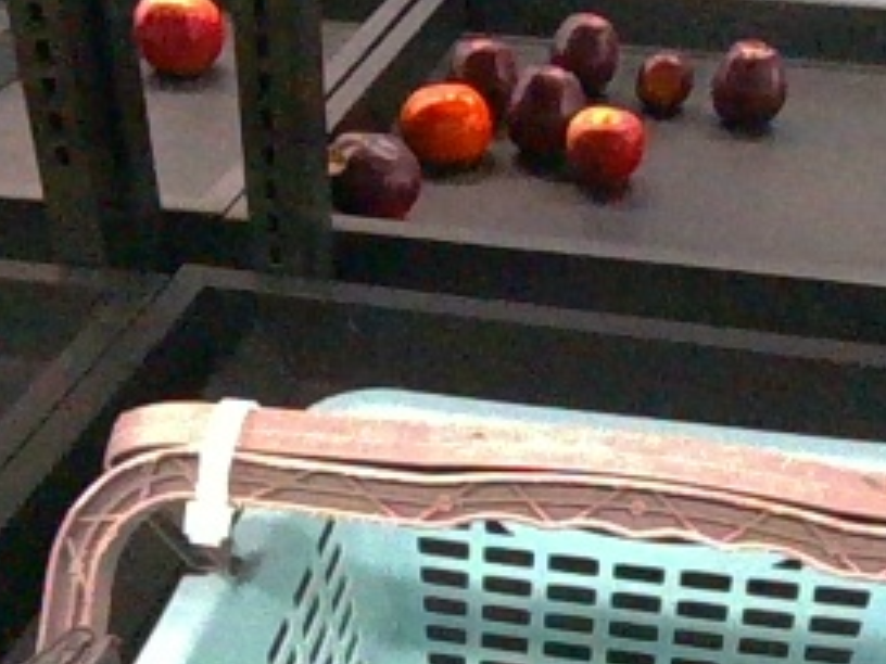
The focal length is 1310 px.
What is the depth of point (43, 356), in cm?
95.0
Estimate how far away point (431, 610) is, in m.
0.579
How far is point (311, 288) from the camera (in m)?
0.899
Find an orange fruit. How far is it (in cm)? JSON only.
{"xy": [444, 122], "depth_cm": 125.6}
